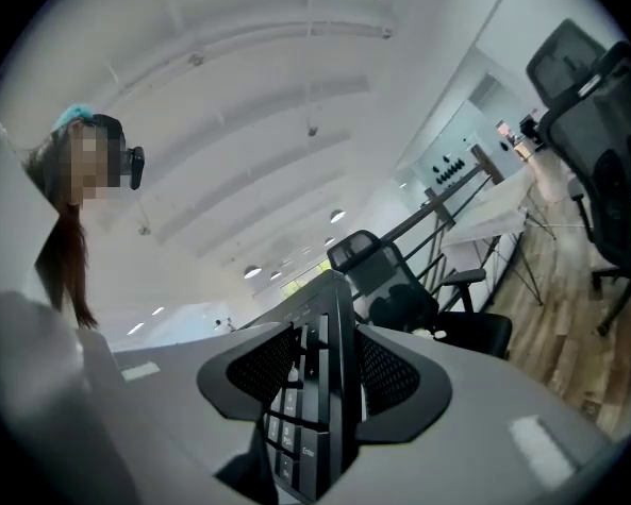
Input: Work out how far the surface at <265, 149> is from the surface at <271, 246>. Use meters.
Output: I get 3.397 m.
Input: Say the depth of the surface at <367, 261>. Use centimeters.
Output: Roughly 94.9 cm.
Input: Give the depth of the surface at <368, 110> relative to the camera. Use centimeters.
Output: It's roughly 235.7 cm from the lens.
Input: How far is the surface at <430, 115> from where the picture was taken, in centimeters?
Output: Estimated at 240.7 cm.
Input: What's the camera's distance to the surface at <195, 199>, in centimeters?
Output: About 241.4 cm from the camera.
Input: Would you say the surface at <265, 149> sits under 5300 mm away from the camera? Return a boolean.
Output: True
